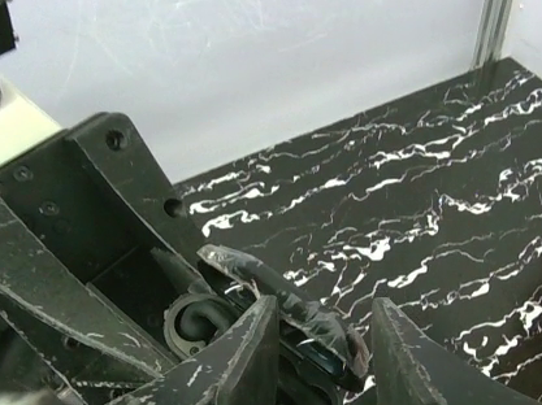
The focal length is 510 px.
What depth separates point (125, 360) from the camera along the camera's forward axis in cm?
16.7

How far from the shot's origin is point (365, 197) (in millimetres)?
667

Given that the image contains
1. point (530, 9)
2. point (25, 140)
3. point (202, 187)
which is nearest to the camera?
point (25, 140)

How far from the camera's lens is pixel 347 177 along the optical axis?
697 mm

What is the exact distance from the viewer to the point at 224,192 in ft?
2.315

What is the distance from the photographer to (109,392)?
0.192 meters

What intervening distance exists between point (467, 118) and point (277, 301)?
0.690 metres

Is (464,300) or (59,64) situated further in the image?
(59,64)

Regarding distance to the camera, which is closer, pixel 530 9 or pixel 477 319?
pixel 477 319

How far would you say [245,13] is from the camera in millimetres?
660

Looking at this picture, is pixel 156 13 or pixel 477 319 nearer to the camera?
pixel 477 319

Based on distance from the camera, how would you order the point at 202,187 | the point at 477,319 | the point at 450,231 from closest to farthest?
the point at 477,319, the point at 450,231, the point at 202,187

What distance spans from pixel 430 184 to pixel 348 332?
0.561 meters

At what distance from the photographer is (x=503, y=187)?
650 mm

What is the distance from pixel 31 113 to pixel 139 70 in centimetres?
47.2

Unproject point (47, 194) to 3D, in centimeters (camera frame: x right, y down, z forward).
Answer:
(-8.0, -0.3, 19.3)

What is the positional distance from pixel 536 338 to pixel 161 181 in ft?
1.539

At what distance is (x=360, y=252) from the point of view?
609mm

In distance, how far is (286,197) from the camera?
2.245 ft

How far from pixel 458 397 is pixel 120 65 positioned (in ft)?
2.087

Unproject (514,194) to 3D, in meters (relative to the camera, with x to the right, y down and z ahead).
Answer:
(0.319, -0.012, 0.640)

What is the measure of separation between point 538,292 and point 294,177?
0.346 meters

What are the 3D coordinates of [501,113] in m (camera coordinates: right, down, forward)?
(0.349, -0.136, 0.749)
